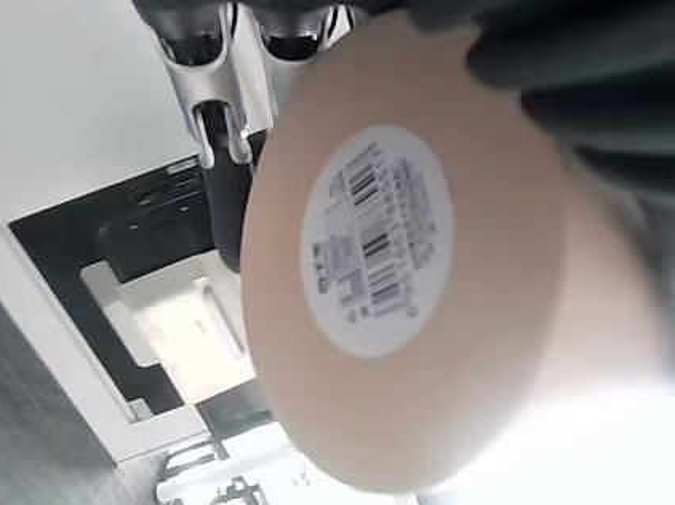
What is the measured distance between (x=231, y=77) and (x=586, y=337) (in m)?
0.105

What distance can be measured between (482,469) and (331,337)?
35mm

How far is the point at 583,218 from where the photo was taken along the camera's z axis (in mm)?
63

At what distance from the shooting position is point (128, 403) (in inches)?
48.84

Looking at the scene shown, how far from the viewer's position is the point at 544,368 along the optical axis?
6.4cm

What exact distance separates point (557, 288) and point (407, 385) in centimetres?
2.9

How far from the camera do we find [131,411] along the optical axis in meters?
1.250

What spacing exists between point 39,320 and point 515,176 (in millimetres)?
1279

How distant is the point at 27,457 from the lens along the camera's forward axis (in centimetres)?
108.6

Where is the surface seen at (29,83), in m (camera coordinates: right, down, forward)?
(-0.561, -0.310, 0.973)

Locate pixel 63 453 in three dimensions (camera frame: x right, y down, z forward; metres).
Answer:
(-0.618, 0.456, 1.185)

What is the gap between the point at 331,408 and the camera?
0.301 feet

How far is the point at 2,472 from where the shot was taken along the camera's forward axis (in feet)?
3.328

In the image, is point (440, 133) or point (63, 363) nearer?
point (440, 133)

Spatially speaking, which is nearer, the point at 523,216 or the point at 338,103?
the point at 523,216

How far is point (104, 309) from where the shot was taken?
1.145 m

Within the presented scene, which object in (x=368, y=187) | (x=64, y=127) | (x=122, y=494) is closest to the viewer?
(x=368, y=187)

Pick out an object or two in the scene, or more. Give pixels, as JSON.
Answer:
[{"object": "white barcode sticker", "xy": [378, 238]}]
